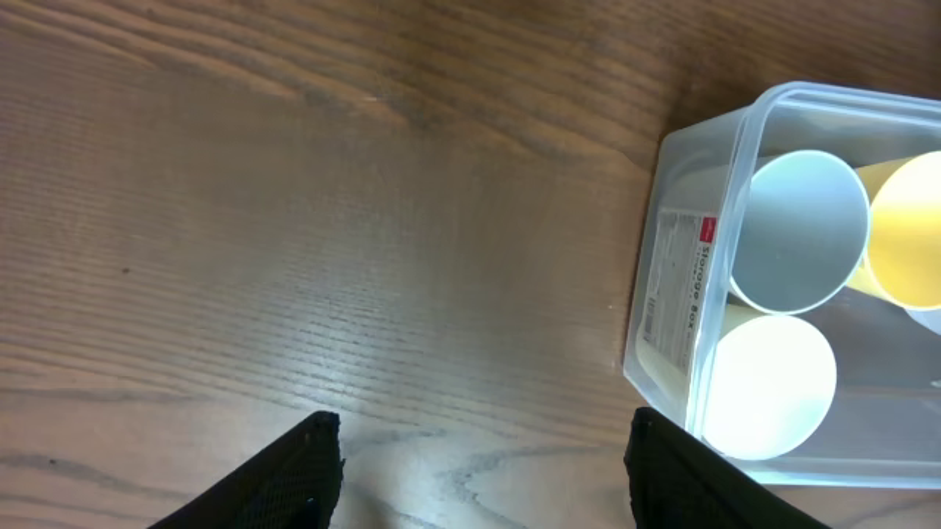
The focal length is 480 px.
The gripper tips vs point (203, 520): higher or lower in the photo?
higher

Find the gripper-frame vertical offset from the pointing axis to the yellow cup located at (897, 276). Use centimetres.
down 3.7 centimetres

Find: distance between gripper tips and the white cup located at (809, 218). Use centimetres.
23.3 centimetres

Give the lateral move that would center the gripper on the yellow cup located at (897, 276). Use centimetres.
right 21.3 centimetres

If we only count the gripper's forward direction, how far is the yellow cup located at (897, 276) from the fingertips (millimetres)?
140 millimetres

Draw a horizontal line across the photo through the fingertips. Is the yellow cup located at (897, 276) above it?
yes

